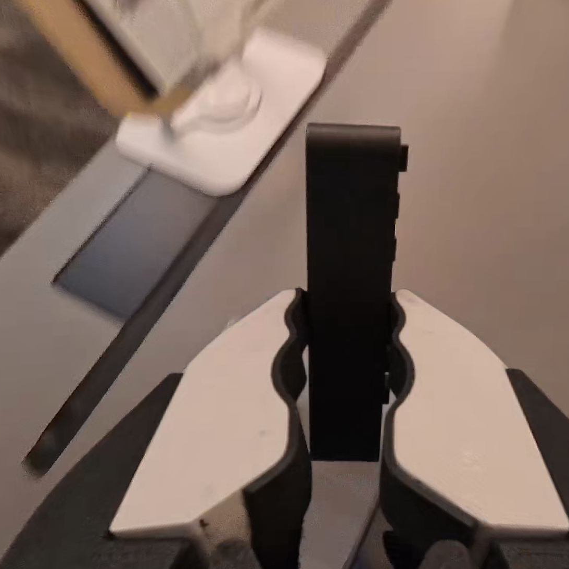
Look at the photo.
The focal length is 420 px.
Judge whether the spot at [235, 142] lies more than 9.7 in away from the camera.
Yes.
hey which is further back, the spot at [161, 54] or the spot at [368, 269]
The spot at [161, 54].
Judging from the image, how far is the spot at [131, 304] from the spot at [544, 430]?
16.2 in.
